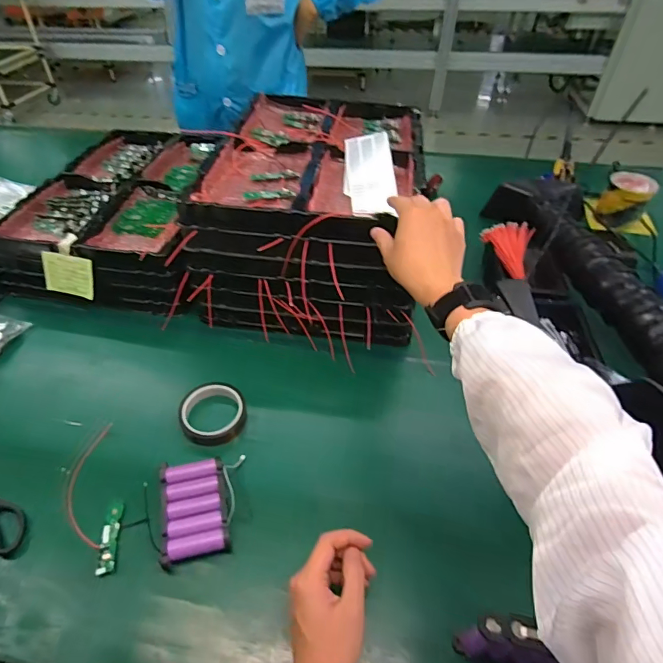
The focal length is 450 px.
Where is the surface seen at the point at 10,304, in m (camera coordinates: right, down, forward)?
(-0.584, -0.049, 0.770)

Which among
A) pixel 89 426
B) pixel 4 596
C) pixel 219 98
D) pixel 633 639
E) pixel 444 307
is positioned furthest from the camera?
pixel 219 98

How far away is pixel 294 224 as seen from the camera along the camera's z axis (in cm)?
60.9

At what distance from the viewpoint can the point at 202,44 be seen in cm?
115.3

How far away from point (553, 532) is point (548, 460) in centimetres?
4.5

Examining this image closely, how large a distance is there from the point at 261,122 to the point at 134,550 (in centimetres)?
76.9

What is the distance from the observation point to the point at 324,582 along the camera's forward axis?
0.421 meters

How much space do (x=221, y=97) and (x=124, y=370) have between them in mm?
885

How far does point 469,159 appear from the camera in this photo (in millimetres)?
1479

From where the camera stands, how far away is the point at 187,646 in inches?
17.65

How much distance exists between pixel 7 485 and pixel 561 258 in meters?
0.929

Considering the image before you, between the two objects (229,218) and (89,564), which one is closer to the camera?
(89,564)

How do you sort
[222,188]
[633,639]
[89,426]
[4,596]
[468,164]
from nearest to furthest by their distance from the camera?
[633,639] → [4,596] → [89,426] → [222,188] → [468,164]

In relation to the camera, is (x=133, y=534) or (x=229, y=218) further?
(x=229, y=218)

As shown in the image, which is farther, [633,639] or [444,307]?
[444,307]

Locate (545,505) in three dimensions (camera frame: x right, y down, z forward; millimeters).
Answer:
(135, 110, 298)

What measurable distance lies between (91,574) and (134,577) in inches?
1.82

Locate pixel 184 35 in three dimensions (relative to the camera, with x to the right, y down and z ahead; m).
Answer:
(-0.404, -0.810, 1.163)

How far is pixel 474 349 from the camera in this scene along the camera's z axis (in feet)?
1.194

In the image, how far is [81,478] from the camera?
1.845ft

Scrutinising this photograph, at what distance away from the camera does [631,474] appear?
11.08 inches

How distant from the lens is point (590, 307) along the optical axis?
0.726 m

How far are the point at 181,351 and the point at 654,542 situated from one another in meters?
0.673
